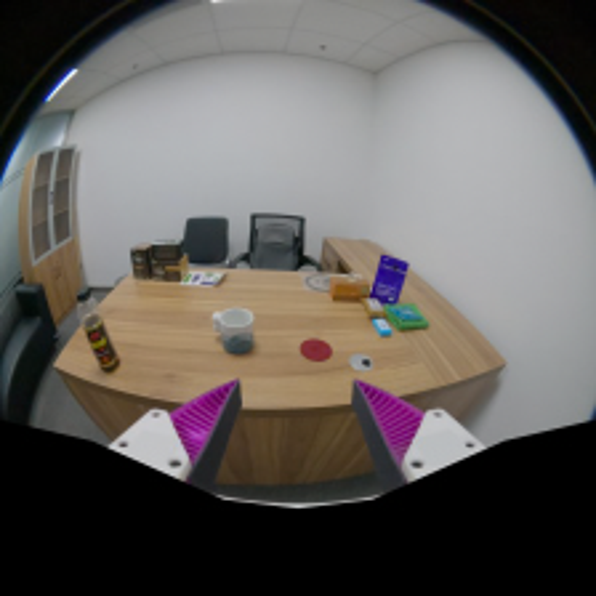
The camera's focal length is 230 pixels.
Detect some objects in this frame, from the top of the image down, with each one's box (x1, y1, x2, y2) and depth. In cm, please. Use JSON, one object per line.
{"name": "black mesh office chair", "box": [229, 213, 322, 271], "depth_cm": 164.6}
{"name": "black mesh office chair", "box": [184, 216, 229, 266], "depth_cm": 176.7}
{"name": "black box", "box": [152, 239, 184, 263], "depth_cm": 83.6}
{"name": "black box", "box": [130, 242, 152, 279], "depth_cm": 82.6}
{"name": "purple box", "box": [370, 255, 410, 303], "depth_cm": 89.4}
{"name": "black box", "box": [152, 255, 189, 282], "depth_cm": 87.1}
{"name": "orange box", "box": [330, 277, 370, 301], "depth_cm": 89.0}
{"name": "green packet", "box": [383, 303, 428, 330], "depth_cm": 80.5}
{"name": "white mug", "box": [213, 309, 255, 354], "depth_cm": 63.4}
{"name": "small blue box", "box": [372, 319, 391, 338], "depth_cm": 73.4}
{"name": "red round coaster", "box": [301, 338, 333, 362], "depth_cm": 64.4}

